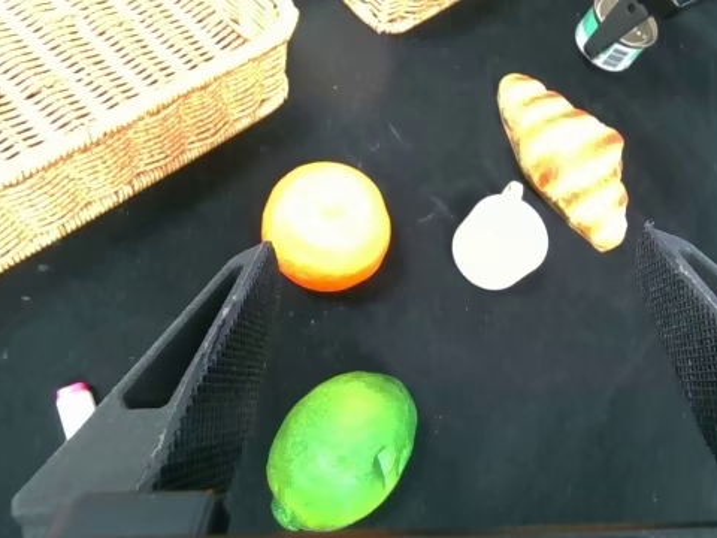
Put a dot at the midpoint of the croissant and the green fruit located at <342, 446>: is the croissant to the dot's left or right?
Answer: right
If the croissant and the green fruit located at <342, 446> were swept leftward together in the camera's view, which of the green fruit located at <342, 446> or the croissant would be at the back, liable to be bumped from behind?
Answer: the croissant
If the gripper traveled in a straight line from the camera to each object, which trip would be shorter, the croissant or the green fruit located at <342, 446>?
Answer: the green fruit
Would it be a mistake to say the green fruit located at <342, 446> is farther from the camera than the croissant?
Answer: yes
